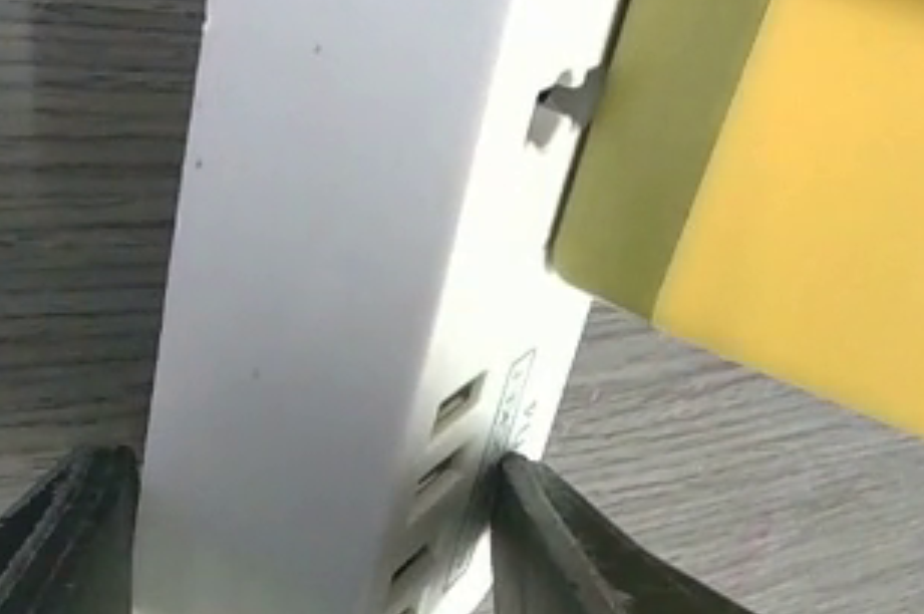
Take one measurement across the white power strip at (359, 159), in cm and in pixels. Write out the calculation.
Real size ≈ 3.6 cm
Opposite edges: (186, 135), (559, 187)
Apparent size = √((559 − 186)² + (187 − 135)²) = 377 px
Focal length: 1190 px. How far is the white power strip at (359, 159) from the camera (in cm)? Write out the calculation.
Depth = focal length × real size ÷ apparent size = 1190 × 3.6 ÷ 377 = 11.4 cm
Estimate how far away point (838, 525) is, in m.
0.263
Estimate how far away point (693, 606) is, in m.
0.095
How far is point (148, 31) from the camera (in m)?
0.150
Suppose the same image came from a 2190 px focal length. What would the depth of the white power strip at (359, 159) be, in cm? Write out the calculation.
Depth = focal length × real size ÷ apparent size = 2190 × 3.6 ÷ 377 = 20.9 cm
